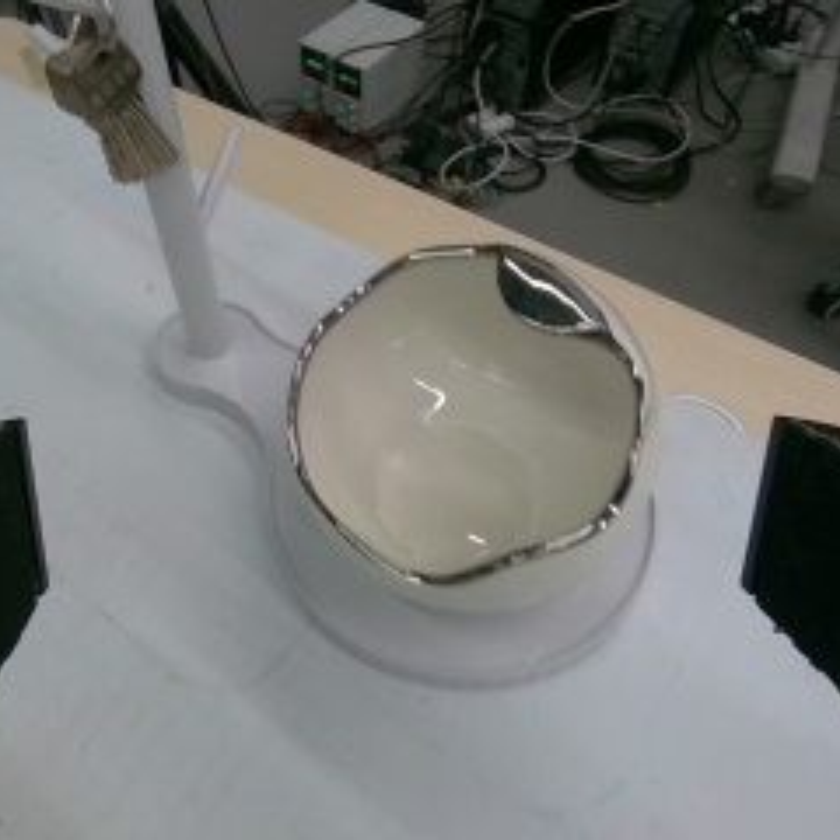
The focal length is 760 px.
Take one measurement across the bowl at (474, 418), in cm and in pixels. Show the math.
Physical size ≈ 12.3 cm
Opposite edges: (288, 428), (652, 428)
Apparent size = 652 - 288 = 364 px
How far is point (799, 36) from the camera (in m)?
1.56
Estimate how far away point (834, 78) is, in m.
1.47
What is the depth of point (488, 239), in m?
0.45
